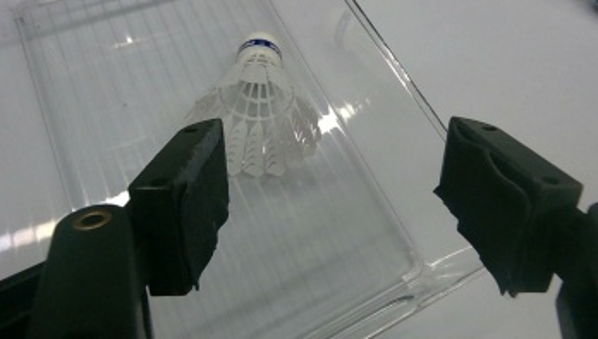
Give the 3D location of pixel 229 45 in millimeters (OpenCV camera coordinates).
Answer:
(-44, -79, 237)

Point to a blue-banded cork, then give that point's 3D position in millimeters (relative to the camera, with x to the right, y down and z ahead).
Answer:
(260,45), at (-21, -68, 202)

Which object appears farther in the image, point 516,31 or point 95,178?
point 516,31

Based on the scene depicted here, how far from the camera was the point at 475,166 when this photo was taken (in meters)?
0.088

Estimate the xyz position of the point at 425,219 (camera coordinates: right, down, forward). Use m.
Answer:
(0.070, 0.028, 0.206)

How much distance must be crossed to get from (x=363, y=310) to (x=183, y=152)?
0.446ft

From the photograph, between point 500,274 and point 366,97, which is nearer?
point 500,274

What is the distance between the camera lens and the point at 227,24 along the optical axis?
243 mm

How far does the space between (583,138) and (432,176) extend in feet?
0.372

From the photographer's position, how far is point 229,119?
0.689ft

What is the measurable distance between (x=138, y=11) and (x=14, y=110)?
94 mm

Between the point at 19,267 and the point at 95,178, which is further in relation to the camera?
the point at 95,178

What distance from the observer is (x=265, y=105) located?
0.214 m

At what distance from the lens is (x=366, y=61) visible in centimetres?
24.4

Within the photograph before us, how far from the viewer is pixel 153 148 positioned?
0.208 metres

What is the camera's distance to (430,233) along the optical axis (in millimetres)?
204

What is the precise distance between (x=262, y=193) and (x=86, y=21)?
0.159 meters

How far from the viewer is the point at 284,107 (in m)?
0.215
